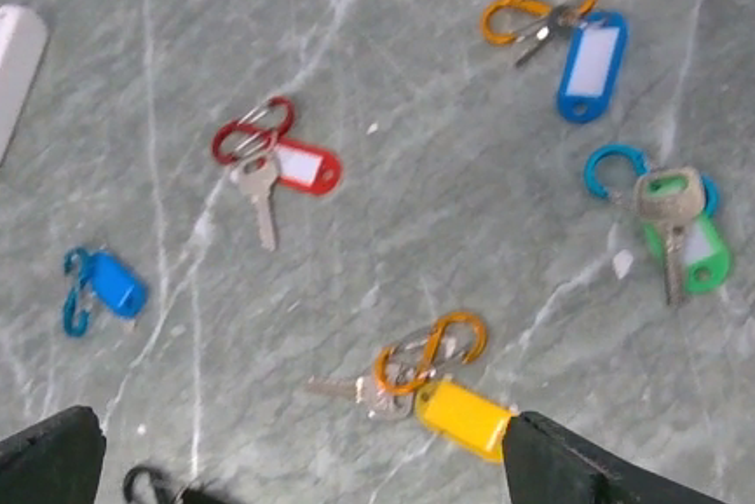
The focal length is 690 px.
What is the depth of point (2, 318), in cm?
41.0
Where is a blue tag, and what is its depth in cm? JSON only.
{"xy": [114, 288], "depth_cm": 37.3}
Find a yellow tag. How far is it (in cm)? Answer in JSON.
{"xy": [461, 405], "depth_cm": 28.8}
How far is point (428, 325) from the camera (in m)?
0.30
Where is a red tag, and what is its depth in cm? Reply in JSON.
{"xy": [306, 164], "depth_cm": 34.1}
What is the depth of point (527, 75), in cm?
30.8
